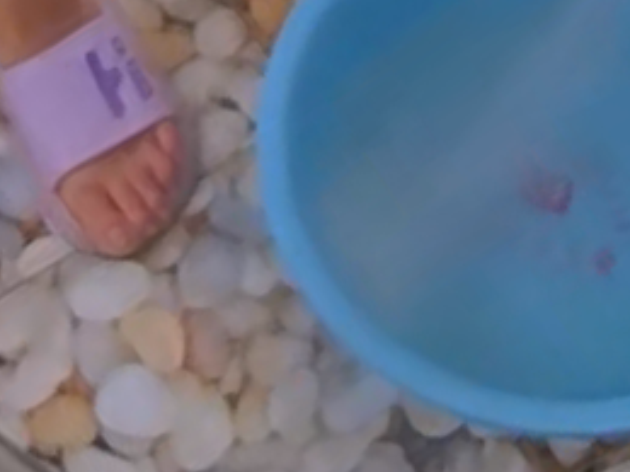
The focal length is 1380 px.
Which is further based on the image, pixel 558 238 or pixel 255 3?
pixel 255 3

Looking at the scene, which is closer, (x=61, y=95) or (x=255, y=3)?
(x=61, y=95)

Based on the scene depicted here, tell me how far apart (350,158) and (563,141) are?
0.467ft

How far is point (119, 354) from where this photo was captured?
92.3cm

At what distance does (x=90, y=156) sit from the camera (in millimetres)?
926

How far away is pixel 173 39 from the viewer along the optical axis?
996 millimetres

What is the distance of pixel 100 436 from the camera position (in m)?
0.905

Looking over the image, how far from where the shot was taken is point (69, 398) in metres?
0.913

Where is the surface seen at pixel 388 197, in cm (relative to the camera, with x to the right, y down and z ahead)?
(5.0, -2.6, 92.6)

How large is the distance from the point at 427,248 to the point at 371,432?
126 millimetres

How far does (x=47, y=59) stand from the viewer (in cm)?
91.6

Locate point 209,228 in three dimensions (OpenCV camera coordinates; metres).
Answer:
(-0.072, -0.005, 0.949)

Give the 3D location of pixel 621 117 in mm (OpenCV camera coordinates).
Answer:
(198, -77, 883)

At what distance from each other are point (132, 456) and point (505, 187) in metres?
0.298

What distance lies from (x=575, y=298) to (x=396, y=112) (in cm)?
17.1

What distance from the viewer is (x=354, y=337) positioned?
772 mm

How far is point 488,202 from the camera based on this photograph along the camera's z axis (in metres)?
0.916

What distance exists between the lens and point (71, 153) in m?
0.925

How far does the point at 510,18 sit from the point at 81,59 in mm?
285

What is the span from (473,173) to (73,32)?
28.0cm
